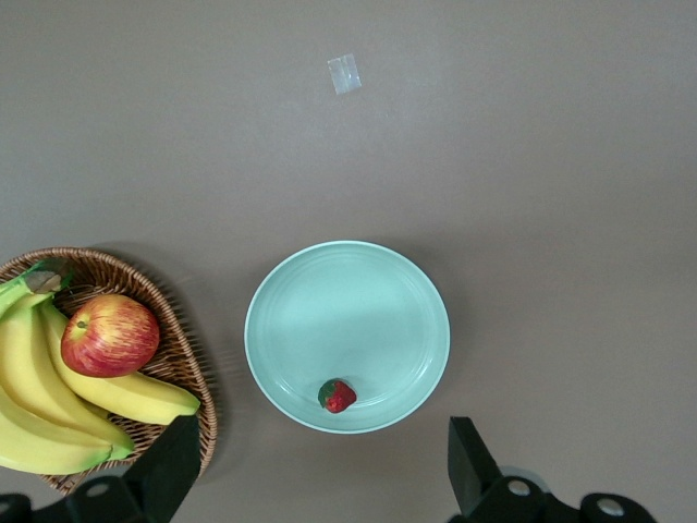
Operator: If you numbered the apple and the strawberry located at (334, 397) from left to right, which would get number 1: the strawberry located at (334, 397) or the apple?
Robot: The apple.
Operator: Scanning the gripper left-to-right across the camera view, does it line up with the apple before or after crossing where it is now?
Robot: Before.
